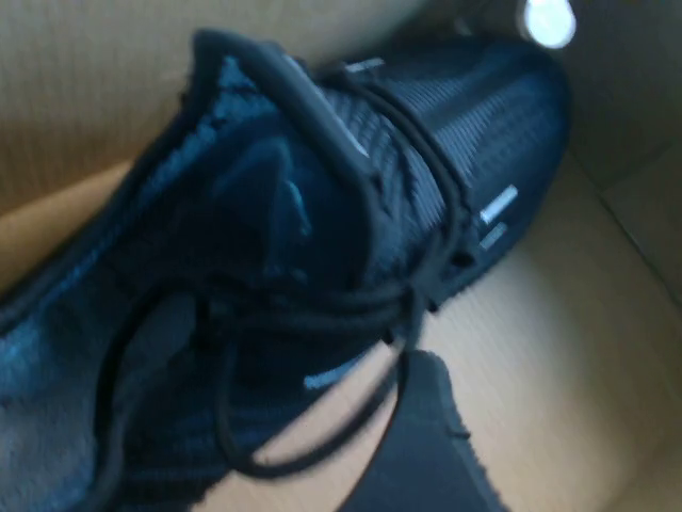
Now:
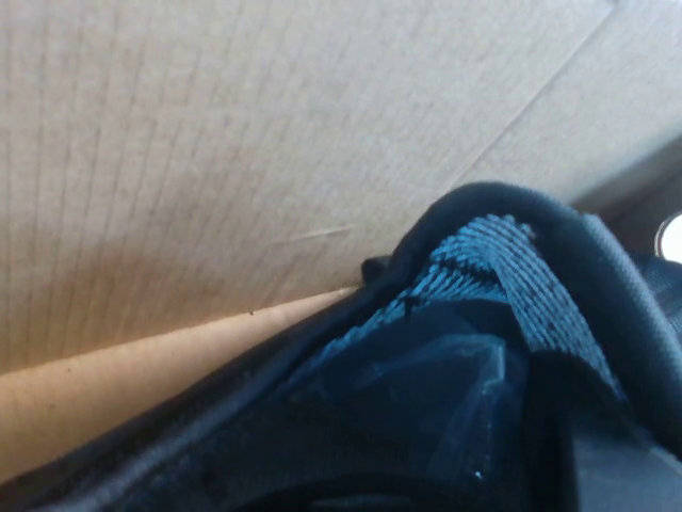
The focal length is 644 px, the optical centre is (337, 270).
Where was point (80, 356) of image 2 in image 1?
[17, 213]
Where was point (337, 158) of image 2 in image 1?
[146, 13]
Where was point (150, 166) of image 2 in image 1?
out of view
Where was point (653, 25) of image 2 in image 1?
out of view
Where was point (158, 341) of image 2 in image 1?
[77, 190]
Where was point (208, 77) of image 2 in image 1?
out of view
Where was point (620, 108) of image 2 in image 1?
out of view
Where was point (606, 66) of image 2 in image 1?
out of view
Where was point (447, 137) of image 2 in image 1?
out of view
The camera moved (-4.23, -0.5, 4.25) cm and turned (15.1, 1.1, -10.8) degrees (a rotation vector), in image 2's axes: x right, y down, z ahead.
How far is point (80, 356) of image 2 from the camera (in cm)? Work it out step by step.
Same point in image 1: (17, 213)
Lens distortion: small
Without the rotation = (17, 213) rotated by (-15.1, -1.1, 10.8) degrees = (2, 322)
Shift in x = 2 − 80 = -78 px
Pixels from centre = 2 − 337 = -335 px
Depth = (focal length × move right − pixels from centre × move ahead) / shift = (644 × (-4.23) − (-335) × 4.25) / (-78) = (-2724.12 − (-1423.75)) / (-78) = -1300.37 / (-78) = 16.7 cm
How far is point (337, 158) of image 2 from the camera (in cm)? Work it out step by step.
Same point in image 1: (146, 13)
Lens distortion: small
Without the rotation = (146, 13) rotated by (-15.1, -1.1, 10.8) degrees = (180, 164)
Shift in x = 180 − 337 = -157 px
Pixels from centre = 180 − 337 = -157 px
Depth = (focal length × move right − pixels from centre × move ahead) / shift = (644 × (-4.23) − (-157) × 4.25) / (-157) = (-2724.12 − (-667.25)) / (-157) = -2056.87 / (-157) = 13.1 cm
